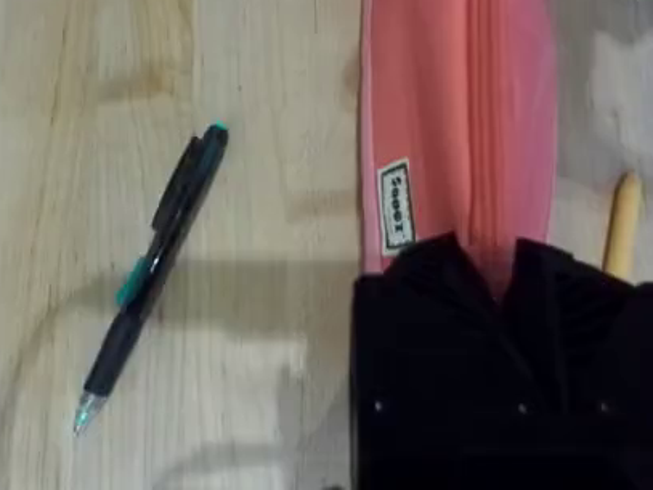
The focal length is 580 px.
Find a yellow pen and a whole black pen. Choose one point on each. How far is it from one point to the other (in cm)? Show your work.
Yellow pen: at (620, 225), depth ~ 27.8 cm
Whole black pen: at (150, 280), depth ~ 25.9 cm
Offset in the image plane ~ 21.8 cm
Depth offset = 27.8 - 25.9 = 1.9 cm
Distance = sqrt(offset in the image plane**2 + depth offset**2) = sqrt(21.8**2 + 1.9**2) = 21.9 cm
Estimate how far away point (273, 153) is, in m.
0.28
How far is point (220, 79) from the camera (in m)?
0.29
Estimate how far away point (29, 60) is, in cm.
28.3
